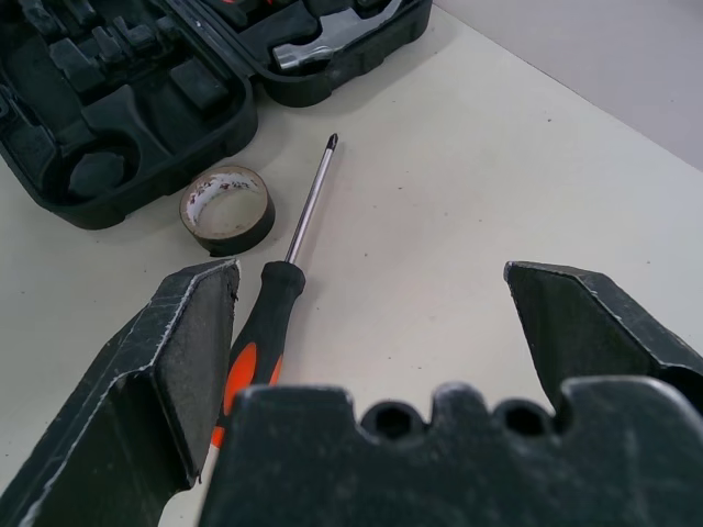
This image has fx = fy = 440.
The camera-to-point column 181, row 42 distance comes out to 0.30 metres.
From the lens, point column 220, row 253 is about 0.24 metres away.
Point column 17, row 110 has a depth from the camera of 0.28 metres.
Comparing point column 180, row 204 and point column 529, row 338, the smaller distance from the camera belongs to point column 529, row 338.
